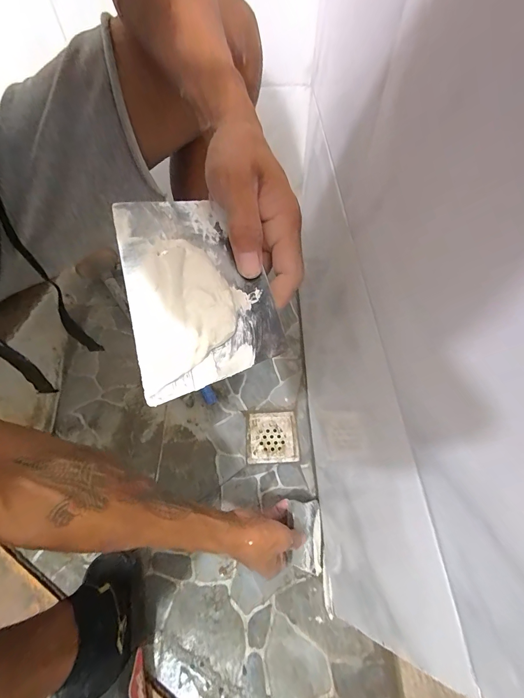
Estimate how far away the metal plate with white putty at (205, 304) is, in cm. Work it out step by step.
Edge pixels: (164, 201), (198, 391)
True span: about 12.7 cm
Span in the image = sqrt((198 - 164)^2 + (391 - 201)^2) = 193 px
Focal length: about 320 px
Distance = focal length * true span / span in the image = 320 * 12.7 / 193 = 21.1 cm
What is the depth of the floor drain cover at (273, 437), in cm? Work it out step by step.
Edge pixels: (273, 412), (273, 464)
True span: about 10.0 cm
Span in the image = 464 - 412 = 52 px
Distance = focal length * true span / span in the image = 320 * 10.0 / 52 = 61.5 cm
